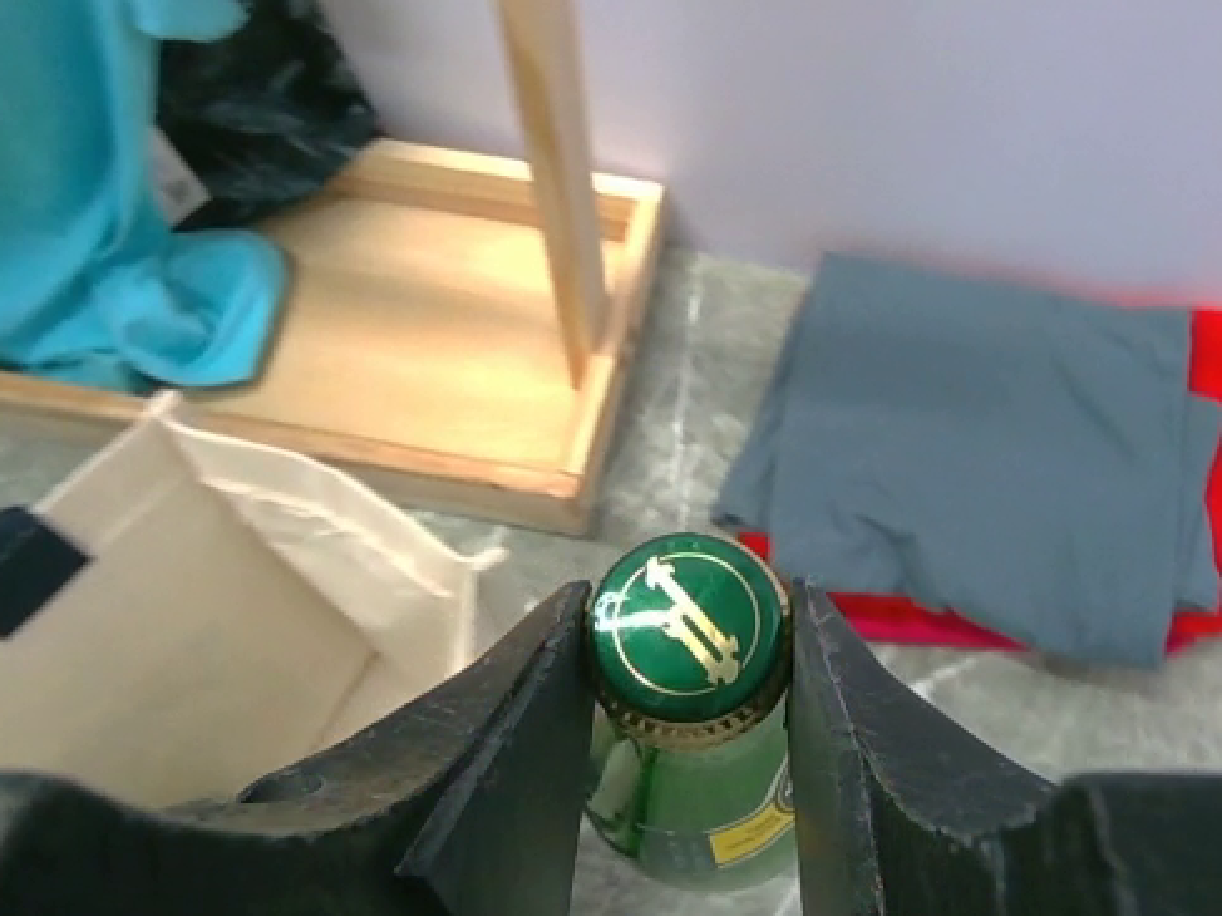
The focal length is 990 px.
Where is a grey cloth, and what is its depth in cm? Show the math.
Location: (982, 447)
Edge pixels: (755, 423), (1203, 496)
Size in the image = √((1203 − 755)² + (496 − 423)²) = 454 px
Physical size ≈ 26.8 cm
Distance from the camera = focal length × physical size ÷ size in the image = 990 × 26.8 ÷ 454 = 58.4 cm
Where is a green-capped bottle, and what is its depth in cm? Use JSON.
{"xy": [691, 804], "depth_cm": 15.2}
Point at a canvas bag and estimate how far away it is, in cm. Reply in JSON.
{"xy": [244, 611], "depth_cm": 43.0}
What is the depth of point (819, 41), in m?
0.537
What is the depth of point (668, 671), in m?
0.127
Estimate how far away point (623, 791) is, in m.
0.153
